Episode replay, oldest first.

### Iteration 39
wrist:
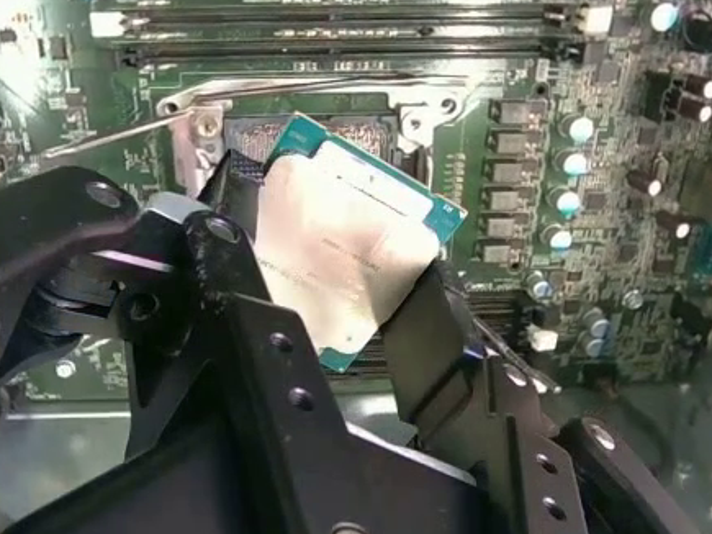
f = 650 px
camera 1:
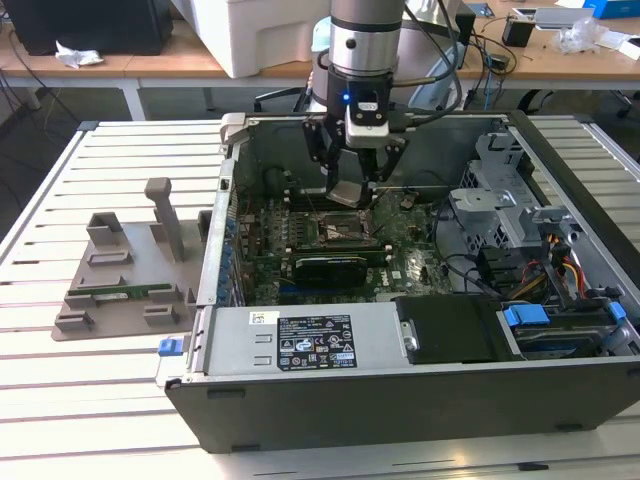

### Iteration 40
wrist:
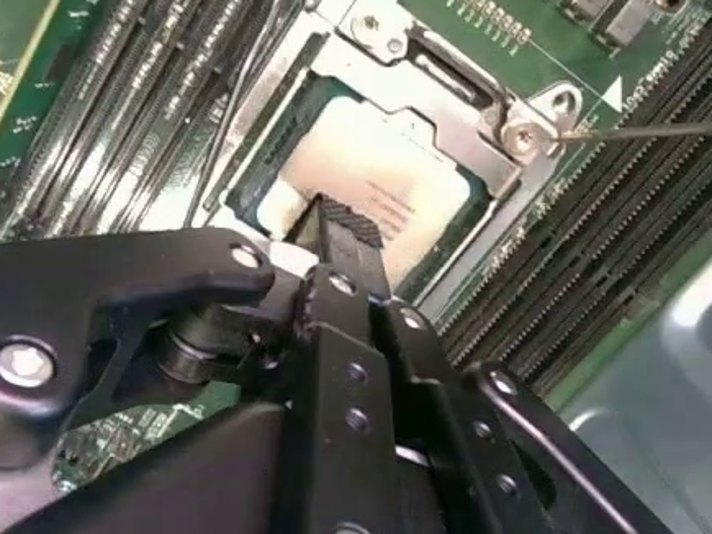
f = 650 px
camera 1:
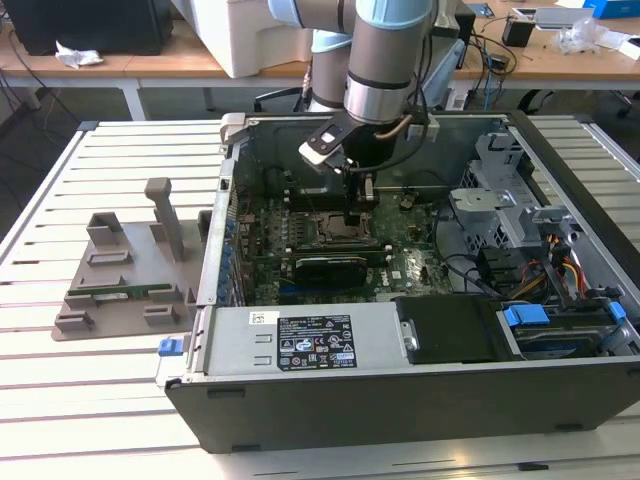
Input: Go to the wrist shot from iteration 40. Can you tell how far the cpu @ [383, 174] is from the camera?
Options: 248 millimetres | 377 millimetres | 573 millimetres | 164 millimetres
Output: 164 millimetres
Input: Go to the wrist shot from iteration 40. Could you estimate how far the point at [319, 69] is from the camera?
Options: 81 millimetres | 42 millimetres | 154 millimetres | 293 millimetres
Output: 154 millimetres
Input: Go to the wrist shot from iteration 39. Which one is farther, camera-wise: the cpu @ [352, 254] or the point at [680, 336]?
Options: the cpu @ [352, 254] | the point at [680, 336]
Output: the point at [680, 336]
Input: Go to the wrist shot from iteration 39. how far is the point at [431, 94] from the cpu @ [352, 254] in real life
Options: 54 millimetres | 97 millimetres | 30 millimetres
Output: 97 millimetres
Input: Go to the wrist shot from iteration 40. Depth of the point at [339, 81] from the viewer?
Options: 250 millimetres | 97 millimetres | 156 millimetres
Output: 156 millimetres
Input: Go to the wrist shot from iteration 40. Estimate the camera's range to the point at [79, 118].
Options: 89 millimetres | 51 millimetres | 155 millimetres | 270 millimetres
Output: 155 millimetres
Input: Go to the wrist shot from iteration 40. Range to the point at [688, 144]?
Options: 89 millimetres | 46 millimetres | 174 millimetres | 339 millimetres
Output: 174 millimetres
